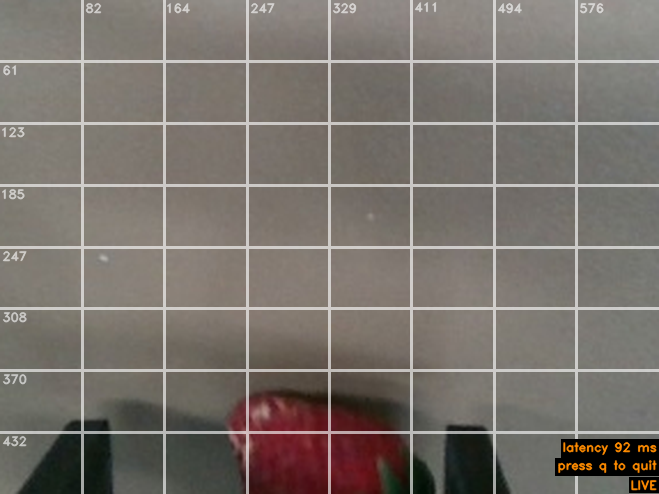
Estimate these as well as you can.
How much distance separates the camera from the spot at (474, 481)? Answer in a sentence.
The spot at (474, 481) sits about 0.139 metres away.
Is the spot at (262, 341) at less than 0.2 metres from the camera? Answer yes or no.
Yes
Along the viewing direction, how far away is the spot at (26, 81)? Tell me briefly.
0.141 metres from the camera.
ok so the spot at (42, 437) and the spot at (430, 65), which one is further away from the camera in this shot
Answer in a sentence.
The spot at (42, 437) lies farther out.
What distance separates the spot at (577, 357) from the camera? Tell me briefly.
Approximately 0.162 metres.
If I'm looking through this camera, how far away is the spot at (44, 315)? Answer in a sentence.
It's 0.157 metres away.
